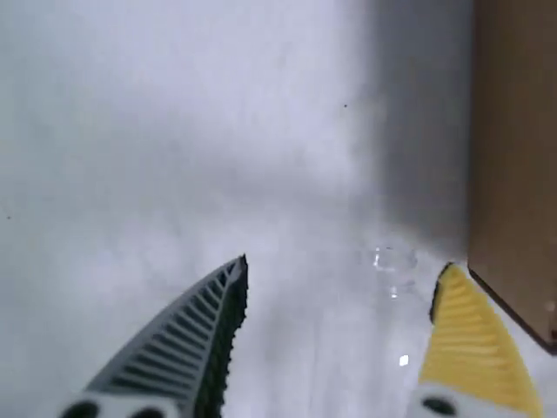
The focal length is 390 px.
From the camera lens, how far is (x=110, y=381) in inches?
3.08

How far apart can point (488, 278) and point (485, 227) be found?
0.055 feet

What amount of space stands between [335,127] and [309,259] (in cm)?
4.9

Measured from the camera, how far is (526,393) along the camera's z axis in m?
0.075

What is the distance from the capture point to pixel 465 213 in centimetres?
14.1

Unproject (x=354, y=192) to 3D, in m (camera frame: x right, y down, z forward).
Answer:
(0.027, -0.007, 0.140)

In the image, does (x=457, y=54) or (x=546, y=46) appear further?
(x=457, y=54)

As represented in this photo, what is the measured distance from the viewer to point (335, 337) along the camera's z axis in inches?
6.18

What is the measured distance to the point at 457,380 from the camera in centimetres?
7.9

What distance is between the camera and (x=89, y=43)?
0.432 ft

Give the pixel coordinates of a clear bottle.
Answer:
[391,266]

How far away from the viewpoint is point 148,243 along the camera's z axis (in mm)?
149

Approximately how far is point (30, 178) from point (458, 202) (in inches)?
6.11

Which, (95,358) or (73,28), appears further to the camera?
(95,358)

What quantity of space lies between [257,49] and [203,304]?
0.083 metres

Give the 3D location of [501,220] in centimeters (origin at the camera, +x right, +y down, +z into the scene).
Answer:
(6.7, 0.3, 12.0)

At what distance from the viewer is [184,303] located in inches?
4.04
